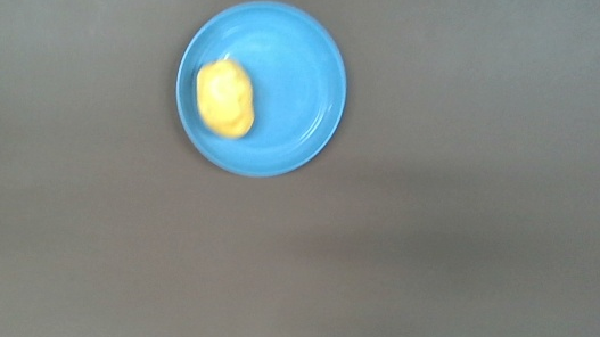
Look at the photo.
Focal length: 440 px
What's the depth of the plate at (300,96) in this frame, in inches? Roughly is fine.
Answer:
The camera is 21 in from the plate at (300,96).
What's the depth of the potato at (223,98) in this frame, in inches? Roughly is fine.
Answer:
The camera is 19 in from the potato at (223,98).
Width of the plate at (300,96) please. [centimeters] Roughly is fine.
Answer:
It measures about 20 cm.
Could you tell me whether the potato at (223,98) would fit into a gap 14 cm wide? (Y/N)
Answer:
Y
